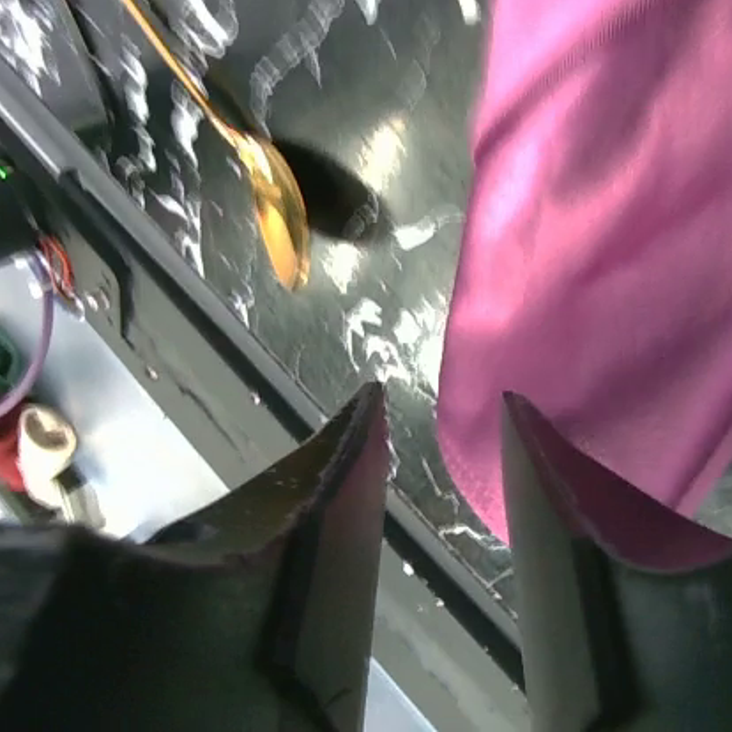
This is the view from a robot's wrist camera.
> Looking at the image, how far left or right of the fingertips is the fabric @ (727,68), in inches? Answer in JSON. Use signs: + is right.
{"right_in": 2.0}
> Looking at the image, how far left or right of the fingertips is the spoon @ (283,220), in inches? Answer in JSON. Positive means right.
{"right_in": -2.0}
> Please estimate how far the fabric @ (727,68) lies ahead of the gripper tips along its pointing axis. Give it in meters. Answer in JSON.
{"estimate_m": 0.026}
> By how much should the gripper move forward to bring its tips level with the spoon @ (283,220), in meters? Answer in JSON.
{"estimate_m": 0.088}
